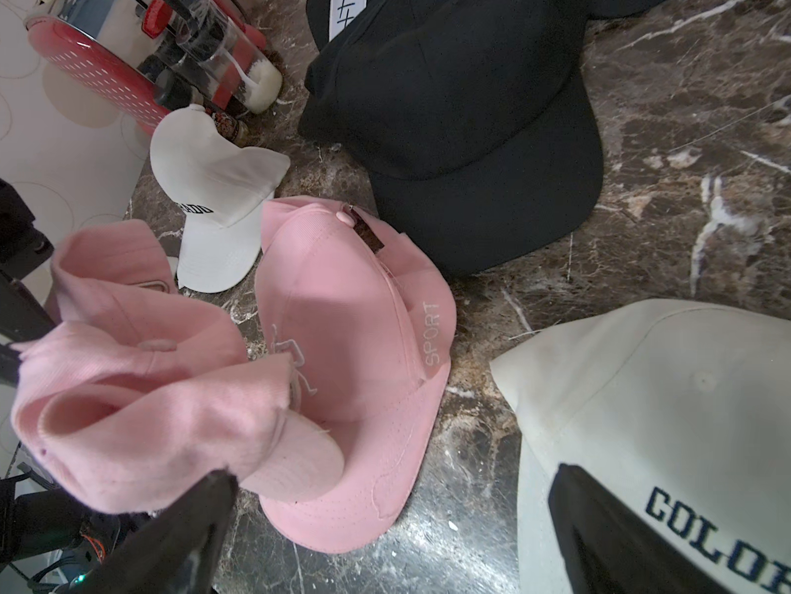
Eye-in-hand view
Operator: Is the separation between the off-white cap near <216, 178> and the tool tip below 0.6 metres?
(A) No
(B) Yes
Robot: (B) Yes
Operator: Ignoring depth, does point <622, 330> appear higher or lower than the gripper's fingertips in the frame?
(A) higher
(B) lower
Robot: (A) higher
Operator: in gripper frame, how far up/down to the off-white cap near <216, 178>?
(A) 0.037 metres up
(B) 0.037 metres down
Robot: (A) 0.037 metres up
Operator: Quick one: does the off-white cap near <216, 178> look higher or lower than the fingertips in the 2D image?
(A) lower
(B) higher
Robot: (B) higher
